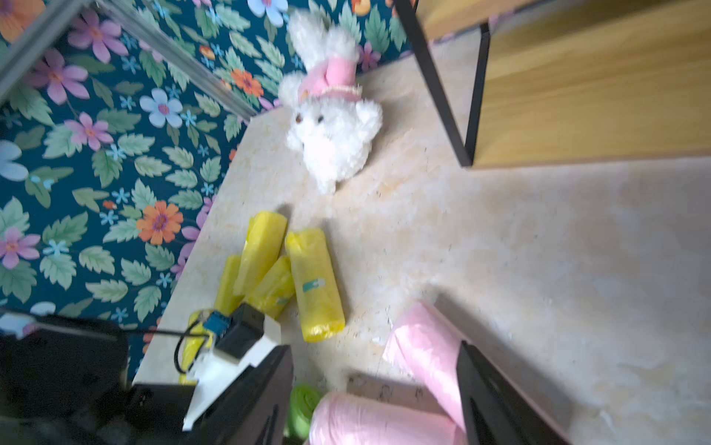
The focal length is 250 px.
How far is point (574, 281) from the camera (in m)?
0.208
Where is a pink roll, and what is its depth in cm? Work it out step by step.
Position in the image: (351, 421)
Edge pixels: (312, 418), (449, 418)
Size in pixels = 449 − 312 = 137 px
Physical size ≈ 12.3 cm
Distance from the camera = focal length × physical size / size in pixels = 250 × 12.3 / 137 = 22.4 cm
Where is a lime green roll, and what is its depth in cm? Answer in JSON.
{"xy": [307, 396], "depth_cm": 27.7}
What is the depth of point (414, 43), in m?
0.171
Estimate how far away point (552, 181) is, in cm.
24.6
